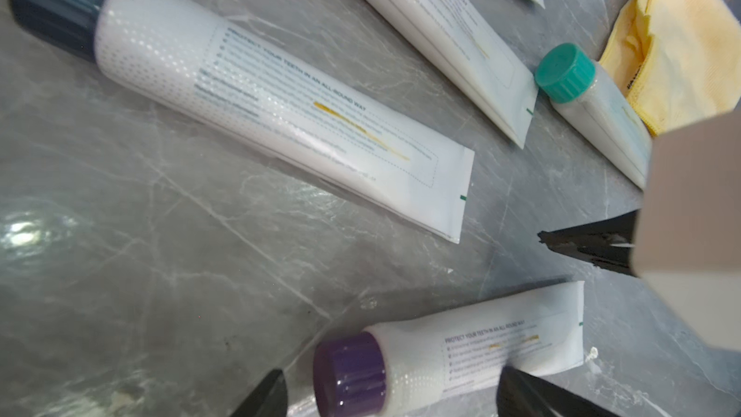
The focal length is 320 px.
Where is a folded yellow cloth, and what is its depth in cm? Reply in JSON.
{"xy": [674, 41], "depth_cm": 27.5}
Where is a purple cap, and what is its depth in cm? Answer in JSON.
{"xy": [352, 378], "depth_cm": 11.4}
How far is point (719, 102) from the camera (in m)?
0.301
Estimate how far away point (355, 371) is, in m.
0.115
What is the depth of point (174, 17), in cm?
9.1
